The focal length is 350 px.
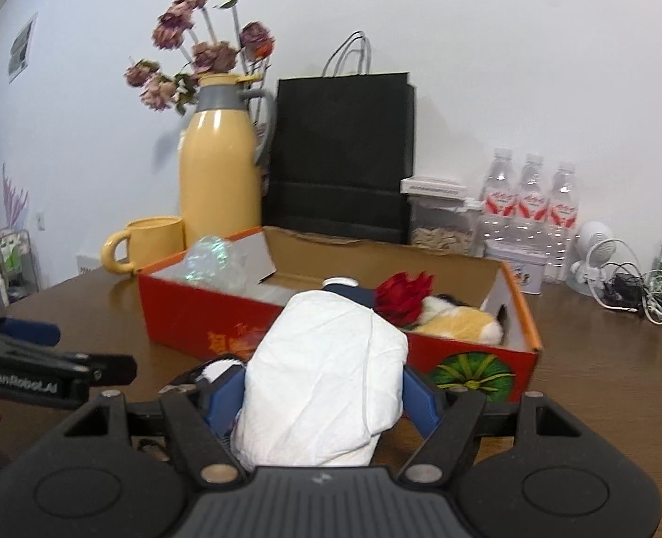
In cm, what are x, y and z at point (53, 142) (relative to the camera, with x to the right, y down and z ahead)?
(-114.0, -54.9, 102.8)

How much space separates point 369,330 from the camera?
15.0 centimetres

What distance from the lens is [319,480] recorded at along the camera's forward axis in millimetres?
52

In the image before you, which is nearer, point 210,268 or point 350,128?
point 210,268

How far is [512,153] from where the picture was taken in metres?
0.563

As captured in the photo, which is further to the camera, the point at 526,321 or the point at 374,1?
the point at 374,1

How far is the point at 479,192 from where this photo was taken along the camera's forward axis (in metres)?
0.610

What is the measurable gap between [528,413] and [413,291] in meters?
0.196

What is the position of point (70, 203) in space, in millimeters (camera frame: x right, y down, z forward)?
(-1012, -272, 1062)

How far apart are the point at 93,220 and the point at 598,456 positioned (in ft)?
4.432

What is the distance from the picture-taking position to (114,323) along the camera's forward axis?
333mm

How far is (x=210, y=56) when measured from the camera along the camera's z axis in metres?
0.492

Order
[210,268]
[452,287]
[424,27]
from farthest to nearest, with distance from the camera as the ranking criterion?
1. [424,27]
2. [452,287]
3. [210,268]

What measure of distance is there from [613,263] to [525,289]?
217 millimetres

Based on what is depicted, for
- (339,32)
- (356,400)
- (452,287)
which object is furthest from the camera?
(339,32)

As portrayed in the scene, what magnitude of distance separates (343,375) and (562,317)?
427mm

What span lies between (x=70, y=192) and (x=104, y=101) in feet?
1.328

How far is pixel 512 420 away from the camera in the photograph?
0.083 m

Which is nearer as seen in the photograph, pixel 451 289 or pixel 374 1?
pixel 451 289

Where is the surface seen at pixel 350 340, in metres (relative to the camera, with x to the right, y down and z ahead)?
(0.008, 0.030, 0.145)

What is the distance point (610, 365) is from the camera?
28.3 cm

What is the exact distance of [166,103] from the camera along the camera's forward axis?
22.08 inches

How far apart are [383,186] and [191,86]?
0.455 m
